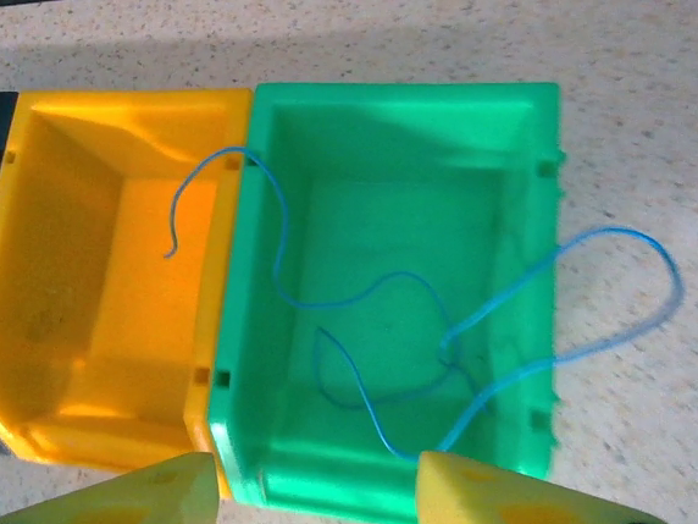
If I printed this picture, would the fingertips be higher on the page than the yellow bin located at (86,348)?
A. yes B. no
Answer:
B
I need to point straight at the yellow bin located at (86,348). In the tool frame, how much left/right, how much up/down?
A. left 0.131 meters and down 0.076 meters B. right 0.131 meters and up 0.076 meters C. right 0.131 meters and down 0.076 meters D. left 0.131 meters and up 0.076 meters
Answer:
A
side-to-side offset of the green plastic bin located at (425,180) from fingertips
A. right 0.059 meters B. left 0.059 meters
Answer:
A
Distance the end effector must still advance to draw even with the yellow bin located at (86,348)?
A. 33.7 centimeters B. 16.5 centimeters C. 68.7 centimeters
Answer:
B
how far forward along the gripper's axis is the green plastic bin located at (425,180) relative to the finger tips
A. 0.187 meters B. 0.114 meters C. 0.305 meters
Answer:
A
